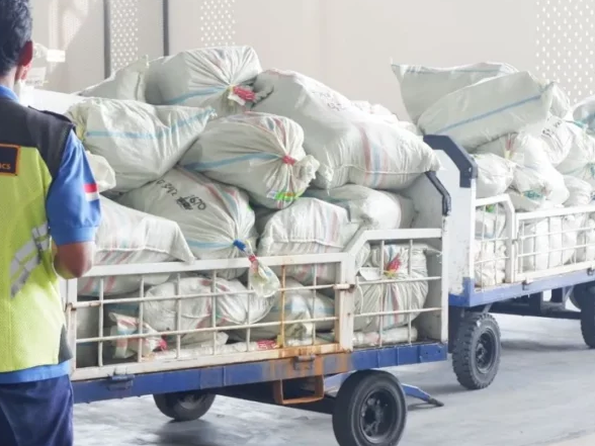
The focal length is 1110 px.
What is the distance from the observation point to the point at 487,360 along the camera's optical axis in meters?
5.92

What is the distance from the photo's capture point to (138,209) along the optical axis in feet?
12.5

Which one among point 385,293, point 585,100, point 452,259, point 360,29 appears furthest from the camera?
point 360,29

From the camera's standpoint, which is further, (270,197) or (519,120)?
(519,120)

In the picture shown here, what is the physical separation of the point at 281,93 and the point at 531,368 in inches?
109

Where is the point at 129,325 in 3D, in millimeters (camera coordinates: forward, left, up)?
(3501, 533, -323)

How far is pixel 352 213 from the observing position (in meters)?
4.24

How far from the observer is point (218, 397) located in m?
5.52

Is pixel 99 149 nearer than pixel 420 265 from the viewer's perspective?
Yes

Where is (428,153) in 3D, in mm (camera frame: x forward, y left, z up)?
(4571, -537, 286)

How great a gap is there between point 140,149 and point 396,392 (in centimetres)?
145

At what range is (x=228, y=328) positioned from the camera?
3738 mm

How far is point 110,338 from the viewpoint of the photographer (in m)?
3.43

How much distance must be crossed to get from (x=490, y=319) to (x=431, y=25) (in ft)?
18.7

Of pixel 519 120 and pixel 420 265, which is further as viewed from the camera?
pixel 519 120

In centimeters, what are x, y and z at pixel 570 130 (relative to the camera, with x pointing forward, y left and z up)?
(683, -167, 56)

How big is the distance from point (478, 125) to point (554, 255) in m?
0.89

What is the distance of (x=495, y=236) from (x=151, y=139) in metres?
2.56

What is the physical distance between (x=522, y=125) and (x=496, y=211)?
58cm

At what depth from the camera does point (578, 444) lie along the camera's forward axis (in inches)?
183

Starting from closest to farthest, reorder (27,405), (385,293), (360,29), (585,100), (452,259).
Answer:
1. (27,405)
2. (385,293)
3. (452,259)
4. (585,100)
5. (360,29)

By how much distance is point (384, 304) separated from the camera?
4.30 meters

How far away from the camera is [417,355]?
440 cm
